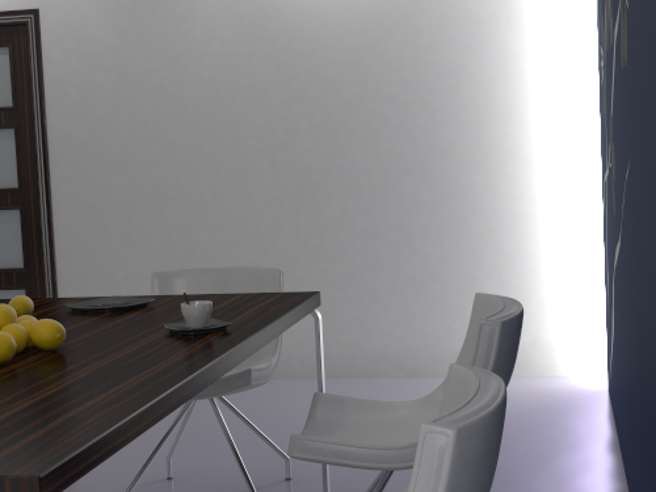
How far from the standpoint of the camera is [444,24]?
5945 mm

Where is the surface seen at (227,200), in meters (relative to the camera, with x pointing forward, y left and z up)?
(6.26, 0.54, 0.25)

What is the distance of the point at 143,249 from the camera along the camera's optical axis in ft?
20.9

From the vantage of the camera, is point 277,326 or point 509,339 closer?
point 509,339

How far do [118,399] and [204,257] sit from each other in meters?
4.11

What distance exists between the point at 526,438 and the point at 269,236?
2.02m

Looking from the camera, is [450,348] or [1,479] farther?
[450,348]

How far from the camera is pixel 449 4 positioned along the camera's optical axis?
5931 millimetres

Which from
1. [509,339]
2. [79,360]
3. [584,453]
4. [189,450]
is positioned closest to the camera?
[79,360]

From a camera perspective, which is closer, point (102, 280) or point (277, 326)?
point (277, 326)

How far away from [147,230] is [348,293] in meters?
1.16

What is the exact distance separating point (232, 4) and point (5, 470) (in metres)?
4.69

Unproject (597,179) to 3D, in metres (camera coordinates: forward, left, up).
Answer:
(5.87, -1.37, 0.34)

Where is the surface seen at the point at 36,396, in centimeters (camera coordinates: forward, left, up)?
(228, 57, -29)

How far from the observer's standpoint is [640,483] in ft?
10.9

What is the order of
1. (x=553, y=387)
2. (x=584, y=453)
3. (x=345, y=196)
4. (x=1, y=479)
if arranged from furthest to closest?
(x=345, y=196)
(x=553, y=387)
(x=584, y=453)
(x=1, y=479)

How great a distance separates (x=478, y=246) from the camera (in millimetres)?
6020

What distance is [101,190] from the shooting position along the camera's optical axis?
639 centimetres

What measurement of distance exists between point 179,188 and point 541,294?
2.01 m

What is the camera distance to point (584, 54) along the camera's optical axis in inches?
229

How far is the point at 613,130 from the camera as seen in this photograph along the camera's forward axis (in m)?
4.25

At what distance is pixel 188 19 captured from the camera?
244 inches

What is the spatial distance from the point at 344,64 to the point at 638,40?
3.33 metres
